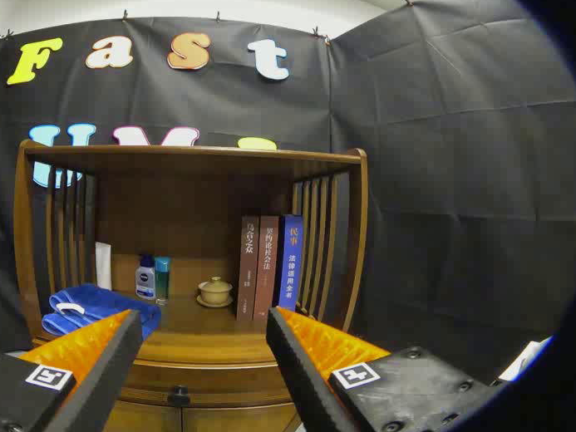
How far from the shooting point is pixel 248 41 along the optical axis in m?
1.118

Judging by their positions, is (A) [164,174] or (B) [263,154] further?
(A) [164,174]

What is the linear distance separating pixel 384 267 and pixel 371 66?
3.268 ft

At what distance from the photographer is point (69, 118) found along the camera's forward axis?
0.779 m

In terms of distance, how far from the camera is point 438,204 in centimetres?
81.5

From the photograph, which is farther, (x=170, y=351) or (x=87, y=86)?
(x=87, y=86)

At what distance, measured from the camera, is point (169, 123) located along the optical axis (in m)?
0.959

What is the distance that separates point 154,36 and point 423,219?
4.847ft

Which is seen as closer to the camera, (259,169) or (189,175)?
(259,169)

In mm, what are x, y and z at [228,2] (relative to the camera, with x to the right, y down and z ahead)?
(-228, -1488, 1135)

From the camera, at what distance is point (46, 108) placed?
0.723m

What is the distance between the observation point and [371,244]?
1.051 meters

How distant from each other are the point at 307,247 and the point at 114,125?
3.026 ft

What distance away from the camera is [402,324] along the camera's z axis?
89.5cm

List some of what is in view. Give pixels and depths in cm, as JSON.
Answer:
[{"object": "small dark knob", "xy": [178, 395], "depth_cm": 32.4}, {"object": "folded blue towel", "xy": [97, 308], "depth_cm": 36.5}, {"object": "countertop", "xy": [201, 341], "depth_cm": 42.9}, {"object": "brown wooden cabinet", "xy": [191, 279], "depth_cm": 65.9}]

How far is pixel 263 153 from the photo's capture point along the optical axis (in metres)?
0.371

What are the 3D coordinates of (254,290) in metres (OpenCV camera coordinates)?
(-0.062, 0.179, 0.550)

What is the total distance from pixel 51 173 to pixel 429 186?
104.5 centimetres
